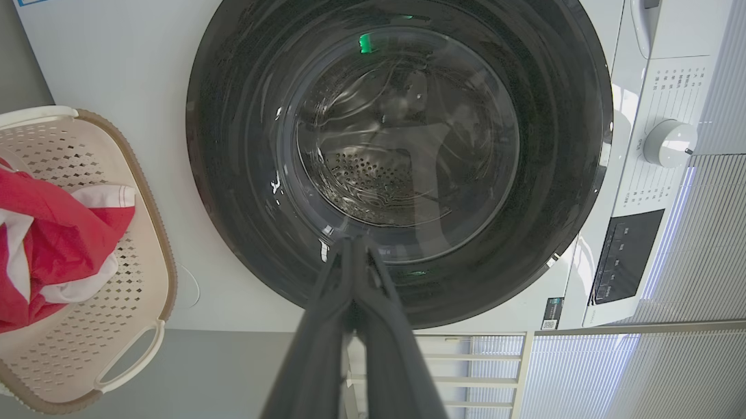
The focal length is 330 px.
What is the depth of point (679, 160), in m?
0.355
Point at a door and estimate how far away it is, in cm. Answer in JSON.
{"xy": [233, 119], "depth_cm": 35.4}
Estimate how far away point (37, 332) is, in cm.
35.4
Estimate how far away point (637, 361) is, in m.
1.631
